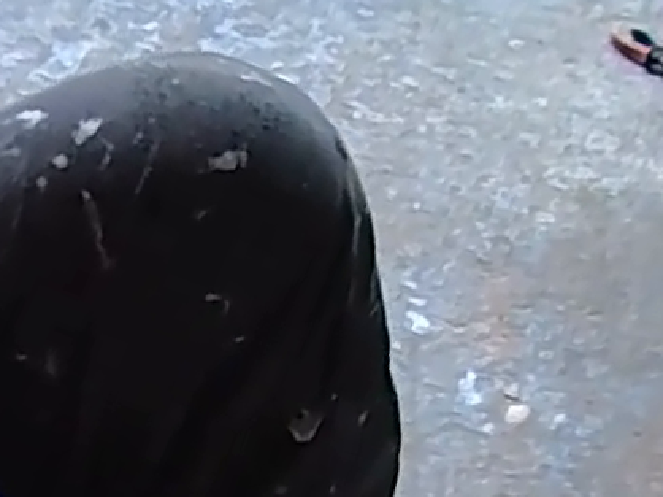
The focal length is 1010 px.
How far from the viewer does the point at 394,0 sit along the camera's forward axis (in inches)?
63.26

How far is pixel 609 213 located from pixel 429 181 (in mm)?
212

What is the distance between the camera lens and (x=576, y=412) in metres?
0.894

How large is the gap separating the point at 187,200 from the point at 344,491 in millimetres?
223

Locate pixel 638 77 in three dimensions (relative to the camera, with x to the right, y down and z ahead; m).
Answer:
(0.425, -0.238, 1.386)

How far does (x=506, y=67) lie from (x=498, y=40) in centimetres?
9.0

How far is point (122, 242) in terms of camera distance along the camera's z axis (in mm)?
332

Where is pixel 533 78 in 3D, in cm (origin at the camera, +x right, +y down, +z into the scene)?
(27.3, -22.9, 136.3)

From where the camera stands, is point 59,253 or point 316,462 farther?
point 316,462

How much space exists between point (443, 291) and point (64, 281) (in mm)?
726

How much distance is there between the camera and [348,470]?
0.492m

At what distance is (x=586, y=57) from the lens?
1416mm

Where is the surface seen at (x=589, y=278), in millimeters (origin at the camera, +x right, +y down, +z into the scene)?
(272, 31, 1050)

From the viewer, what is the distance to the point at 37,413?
34.0cm

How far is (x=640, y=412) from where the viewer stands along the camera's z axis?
88.5cm

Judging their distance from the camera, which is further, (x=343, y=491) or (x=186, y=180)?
(x=343, y=491)

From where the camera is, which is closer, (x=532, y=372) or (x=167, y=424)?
(x=167, y=424)

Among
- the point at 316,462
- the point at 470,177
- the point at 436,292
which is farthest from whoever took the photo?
the point at 470,177

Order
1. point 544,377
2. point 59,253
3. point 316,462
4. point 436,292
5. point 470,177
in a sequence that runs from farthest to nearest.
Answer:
point 470,177 → point 436,292 → point 544,377 → point 316,462 → point 59,253

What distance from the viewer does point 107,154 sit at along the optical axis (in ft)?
1.108

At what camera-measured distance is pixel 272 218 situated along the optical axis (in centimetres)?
34.6

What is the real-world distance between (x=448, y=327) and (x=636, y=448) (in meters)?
0.220

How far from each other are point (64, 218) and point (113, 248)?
0.060 feet
